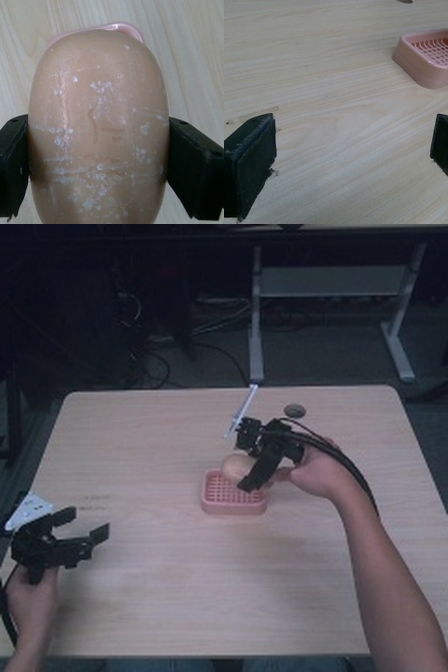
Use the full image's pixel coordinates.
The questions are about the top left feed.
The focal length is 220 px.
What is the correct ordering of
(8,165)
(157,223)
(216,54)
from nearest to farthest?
(8,165) < (157,223) < (216,54)

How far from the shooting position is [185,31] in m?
0.237

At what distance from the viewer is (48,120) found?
0.234 feet

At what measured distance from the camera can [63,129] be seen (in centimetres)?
7.0

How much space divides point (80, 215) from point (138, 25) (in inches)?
7.90

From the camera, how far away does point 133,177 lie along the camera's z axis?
0.074 m

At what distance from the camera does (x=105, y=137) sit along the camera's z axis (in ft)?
0.233

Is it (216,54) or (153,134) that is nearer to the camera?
(153,134)

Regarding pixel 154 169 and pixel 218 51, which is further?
pixel 218 51

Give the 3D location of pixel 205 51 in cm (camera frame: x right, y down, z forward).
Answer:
(9.2, -6.1, 23.9)

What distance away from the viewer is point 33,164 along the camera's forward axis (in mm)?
76

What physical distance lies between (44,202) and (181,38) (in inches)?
8.40

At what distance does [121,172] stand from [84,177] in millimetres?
12

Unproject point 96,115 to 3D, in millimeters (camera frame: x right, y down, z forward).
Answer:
(-5, 1, 71)

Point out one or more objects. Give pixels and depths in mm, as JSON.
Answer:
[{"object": "peach soap bar", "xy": [98, 133], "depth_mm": 71}]

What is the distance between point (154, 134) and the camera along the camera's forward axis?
0.079 metres

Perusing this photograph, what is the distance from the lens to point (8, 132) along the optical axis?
0.241ft

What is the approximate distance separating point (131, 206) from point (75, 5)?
201 mm
